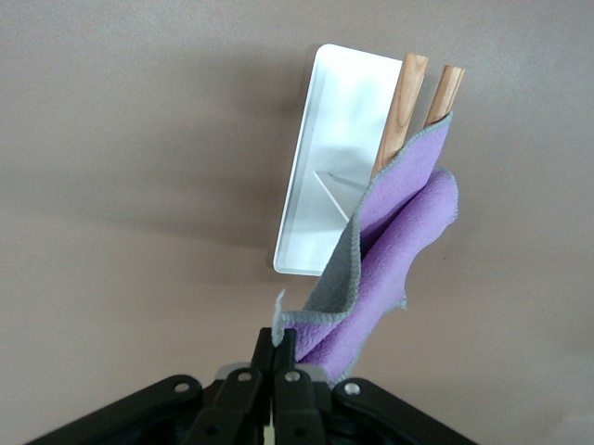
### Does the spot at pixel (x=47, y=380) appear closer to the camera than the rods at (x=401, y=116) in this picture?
No.

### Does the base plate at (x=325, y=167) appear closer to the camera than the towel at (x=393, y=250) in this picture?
No.

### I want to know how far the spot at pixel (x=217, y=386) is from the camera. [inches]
The camera is 4.7in from the spot at pixel (x=217, y=386).

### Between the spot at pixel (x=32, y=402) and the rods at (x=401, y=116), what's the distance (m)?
0.538m

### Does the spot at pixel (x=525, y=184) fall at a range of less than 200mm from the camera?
No.

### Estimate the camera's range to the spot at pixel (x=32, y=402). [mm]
The spot at pixel (x=32, y=402) sits about 445mm away.

